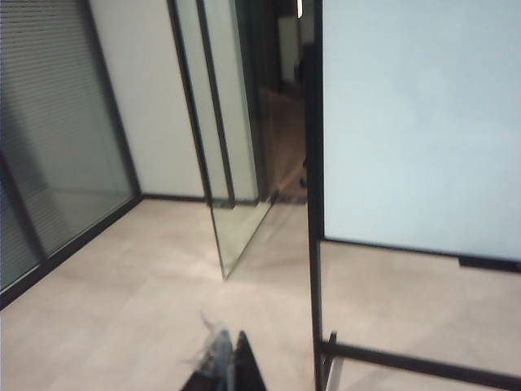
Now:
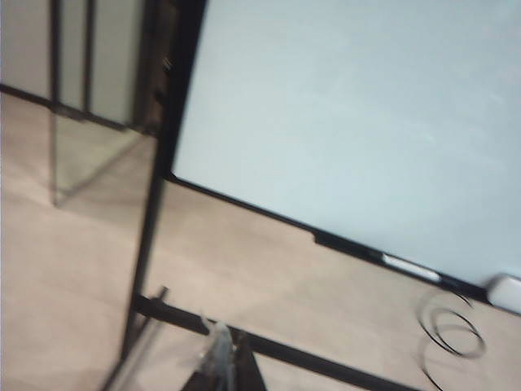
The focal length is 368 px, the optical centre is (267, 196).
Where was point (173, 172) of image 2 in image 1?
[325, 233]
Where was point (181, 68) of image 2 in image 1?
[318, 159]
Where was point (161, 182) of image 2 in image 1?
[318, 243]
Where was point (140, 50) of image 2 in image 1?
[256, 137]
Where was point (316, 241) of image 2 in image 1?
[461, 265]
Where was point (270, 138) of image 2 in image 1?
[398, 189]
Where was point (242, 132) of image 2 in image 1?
[373, 190]
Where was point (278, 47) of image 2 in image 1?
[387, 123]
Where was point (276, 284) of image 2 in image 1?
[435, 315]
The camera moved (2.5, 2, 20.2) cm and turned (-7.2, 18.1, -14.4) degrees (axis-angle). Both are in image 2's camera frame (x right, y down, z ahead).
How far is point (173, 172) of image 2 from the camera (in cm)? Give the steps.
Same point in image 1: (325, 233)
Lens distortion: small
Corrected for the turn = (325, 233) rotated by (7.2, -18.1, 14.4) degrees = (204, 185)
Parallax in x = 204 - 173 = 31 px
Pixels from centre = 204 - 267 = -63 px
Depth = (focal length × move right - pixels from centre × move ahead) / parallax = (368 × 2.5 - (-63) × 20.2) / 31 = (920 - (-1272.6)) / 31 = 2192.6 / 31 = 70.7 cm
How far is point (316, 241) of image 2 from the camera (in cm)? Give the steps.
Same point in image 1: (461, 265)
Lens distortion: small
Corrected for the turn = (461, 265) rotated by (7.2, -18.1, 14.4) degrees = (314, 241)
Parallax in x = 314 - 316 = -2 px, too small to triangulate
Estimated depth ≈ 69.3 cm
